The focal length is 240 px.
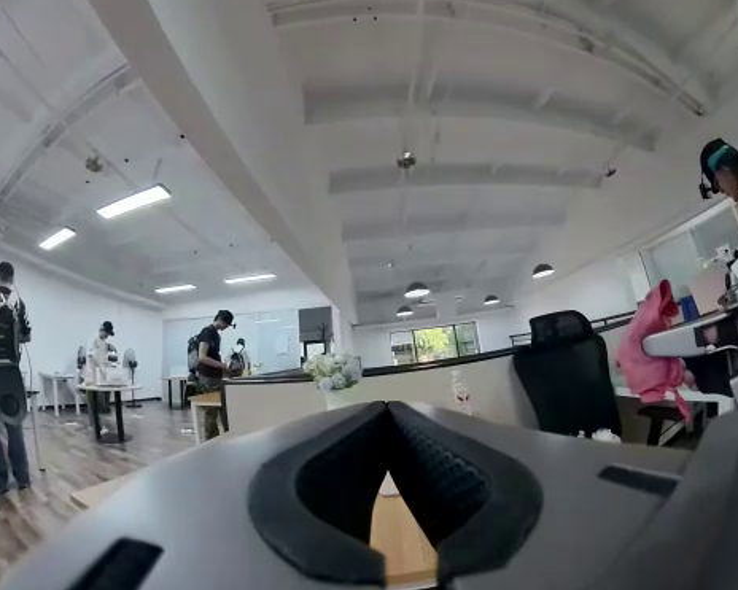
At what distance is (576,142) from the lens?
2578 millimetres

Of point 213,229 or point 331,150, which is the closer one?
point 331,150

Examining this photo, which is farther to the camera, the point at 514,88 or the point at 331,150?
the point at 331,150

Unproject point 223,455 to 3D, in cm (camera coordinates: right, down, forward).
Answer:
(-4.5, 4.9, 6.1)

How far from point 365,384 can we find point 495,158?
382.9 cm

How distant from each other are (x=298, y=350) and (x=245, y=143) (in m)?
4.799

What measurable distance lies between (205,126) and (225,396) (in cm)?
132.2

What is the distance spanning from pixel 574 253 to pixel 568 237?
419 mm

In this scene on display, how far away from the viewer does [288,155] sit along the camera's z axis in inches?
75.25

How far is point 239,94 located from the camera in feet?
3.400

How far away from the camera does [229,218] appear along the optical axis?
12.359 ft

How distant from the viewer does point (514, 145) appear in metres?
2.835

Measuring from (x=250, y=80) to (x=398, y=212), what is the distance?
3406mm

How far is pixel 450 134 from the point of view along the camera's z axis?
270.9cm

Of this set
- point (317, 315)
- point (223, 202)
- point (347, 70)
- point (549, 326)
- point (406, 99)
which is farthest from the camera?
point (317, 315)

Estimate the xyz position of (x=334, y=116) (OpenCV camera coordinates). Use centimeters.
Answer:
(-40.4, -196.9, 228.1)

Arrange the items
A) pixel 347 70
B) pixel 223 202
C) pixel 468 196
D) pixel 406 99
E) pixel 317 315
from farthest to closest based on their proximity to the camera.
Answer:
pixel 317 315 → pixel 468 196 → pixel 223 202 → pixel 406 99 → pixel 347 70

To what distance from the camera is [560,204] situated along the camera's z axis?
4.054 meters

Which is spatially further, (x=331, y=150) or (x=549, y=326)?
(x=331, y=150)

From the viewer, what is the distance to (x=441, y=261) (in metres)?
5.995

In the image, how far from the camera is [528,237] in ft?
17.144

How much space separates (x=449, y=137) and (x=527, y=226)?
10.846ft

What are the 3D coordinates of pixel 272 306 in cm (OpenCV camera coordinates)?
(-234.8, 27.8, 569.1)
